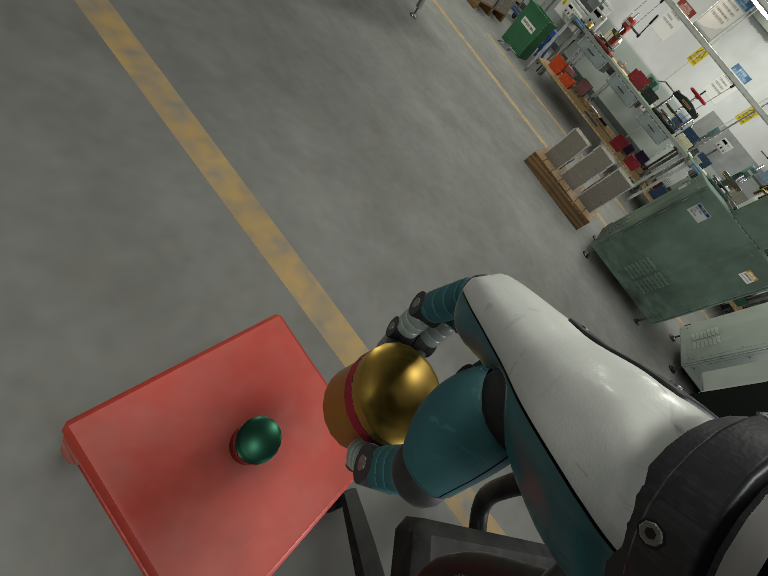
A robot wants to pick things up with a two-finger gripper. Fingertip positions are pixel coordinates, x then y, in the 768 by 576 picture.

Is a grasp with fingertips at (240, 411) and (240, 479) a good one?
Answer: Yes

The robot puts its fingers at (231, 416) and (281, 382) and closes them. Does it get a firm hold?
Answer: No

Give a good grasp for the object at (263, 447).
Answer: [[247, 412], [259, 472]]

